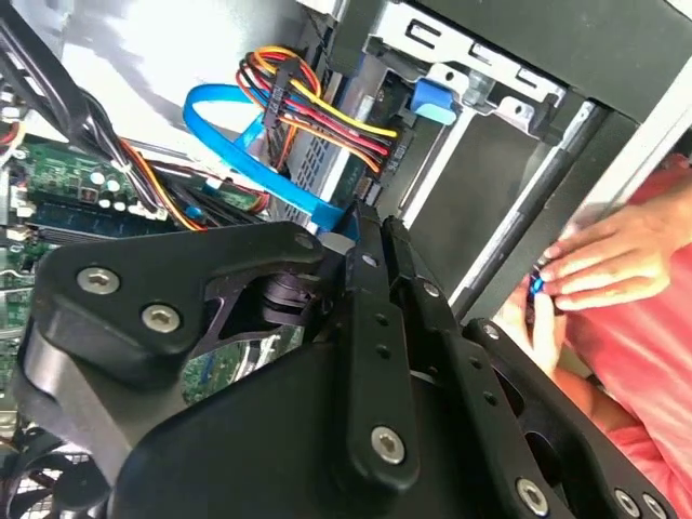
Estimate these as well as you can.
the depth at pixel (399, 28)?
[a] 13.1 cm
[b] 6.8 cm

[a] 13.1 cm

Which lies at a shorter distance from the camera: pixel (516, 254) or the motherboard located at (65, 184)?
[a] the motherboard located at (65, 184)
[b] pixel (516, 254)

[b] pixel (516, 254)

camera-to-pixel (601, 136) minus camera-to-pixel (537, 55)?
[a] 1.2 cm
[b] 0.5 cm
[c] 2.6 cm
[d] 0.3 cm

[c] 2.6 cm

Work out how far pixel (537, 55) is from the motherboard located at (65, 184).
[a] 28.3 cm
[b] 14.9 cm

[a] 28.3 cm

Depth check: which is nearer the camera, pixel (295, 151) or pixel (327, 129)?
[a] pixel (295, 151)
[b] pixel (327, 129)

[b] pixel (327, 129)

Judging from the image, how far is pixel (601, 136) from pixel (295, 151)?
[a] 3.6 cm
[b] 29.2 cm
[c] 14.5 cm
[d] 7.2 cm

[c] 14.5 cm

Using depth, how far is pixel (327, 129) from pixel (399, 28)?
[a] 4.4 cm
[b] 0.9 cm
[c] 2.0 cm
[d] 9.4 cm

[a] 4.4 cm

